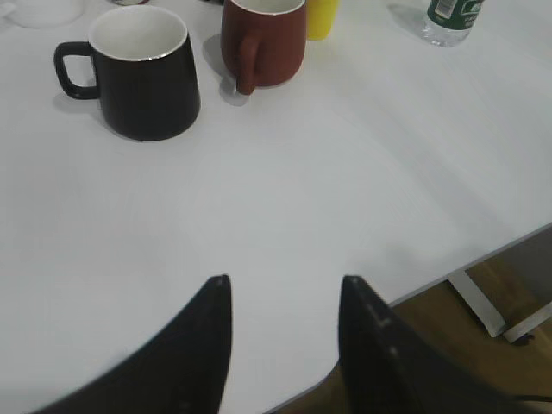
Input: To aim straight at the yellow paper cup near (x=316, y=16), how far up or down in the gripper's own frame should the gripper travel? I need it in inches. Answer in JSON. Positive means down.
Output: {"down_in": -3.4}
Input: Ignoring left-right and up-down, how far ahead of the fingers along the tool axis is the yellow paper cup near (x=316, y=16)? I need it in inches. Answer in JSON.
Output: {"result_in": 17.0}
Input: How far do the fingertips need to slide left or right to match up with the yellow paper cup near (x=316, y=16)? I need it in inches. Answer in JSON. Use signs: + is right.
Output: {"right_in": 1.7}
